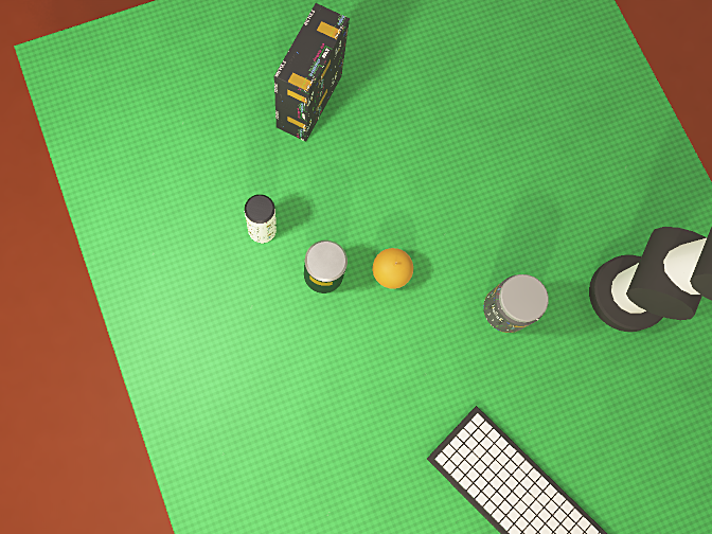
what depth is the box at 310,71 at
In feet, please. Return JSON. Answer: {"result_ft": 4.2}
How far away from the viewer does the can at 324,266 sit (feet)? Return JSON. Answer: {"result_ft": 4.3}
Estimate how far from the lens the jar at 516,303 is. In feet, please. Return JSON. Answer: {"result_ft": 4.3}
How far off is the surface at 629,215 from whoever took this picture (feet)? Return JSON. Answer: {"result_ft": 4.9}
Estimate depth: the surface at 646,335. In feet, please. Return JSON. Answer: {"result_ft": 4.7}
